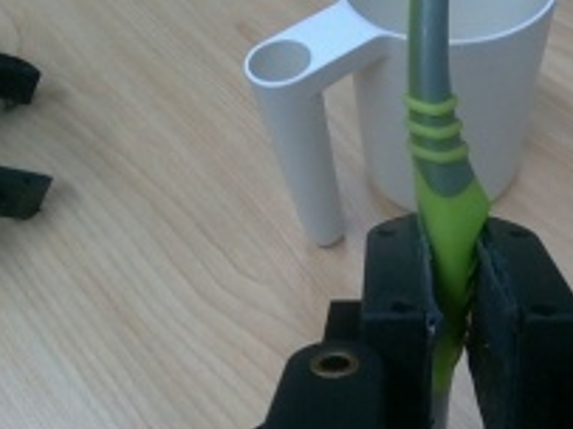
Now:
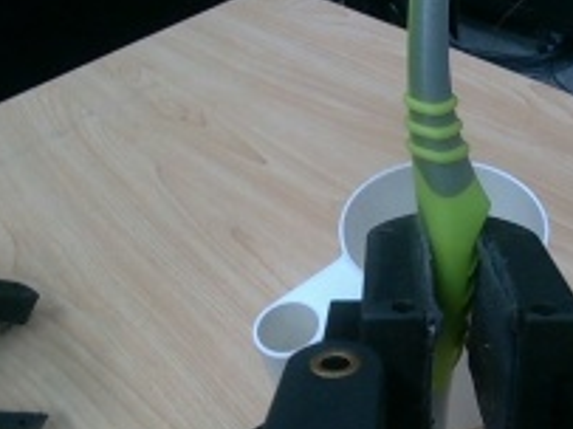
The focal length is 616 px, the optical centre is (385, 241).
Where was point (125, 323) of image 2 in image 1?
[129, 107]
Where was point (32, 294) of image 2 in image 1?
[33, 71]
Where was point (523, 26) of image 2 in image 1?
out of view
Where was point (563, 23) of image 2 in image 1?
out of view
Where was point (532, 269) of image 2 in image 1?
on the gripper
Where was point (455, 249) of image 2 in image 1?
moved
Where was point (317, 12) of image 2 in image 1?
out of view
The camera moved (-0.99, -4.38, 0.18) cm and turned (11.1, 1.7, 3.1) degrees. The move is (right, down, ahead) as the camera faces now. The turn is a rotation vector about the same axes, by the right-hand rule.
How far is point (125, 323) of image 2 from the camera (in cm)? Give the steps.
In image 1: (129, 107)
Lens distortion: small
Corrected for the turn = (129, 107) rotated by (-11.1, -1.7, -3.1) degrees = (109, 242)
Parallax in y = 242 - 323 = -81 px
Pixels from centre = 242 - 241 = 1 px
Depth = (focal length × move down - pixels from centre × move ahead) / parallax = (616 × (-4.38) - 1 × 0.18) / (-81) = (-2698.08 - 0.18) / (-81) = -2698.26 / (-81) = 33.3 cm
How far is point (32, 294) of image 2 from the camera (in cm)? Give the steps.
In image 1: (33, 71)
Lens distortion: small
Corrected for the turn = (33, 71) rotated by (-11.1, -1.7, -3.1) degrees = (14, 212)
Parallax in y = 212 - 294 = -82 px
Pixels from centre = 212 - 241 = -29 px
Depth = (focal length × move down - pixels from centre × move ahead) / parallax = (616 × (-4.38) - (-29) × 0.18) / (-82) = (-2698.08 - (-5.22)) / (-82) = -2692.86 / (-82) = 32.8 cm
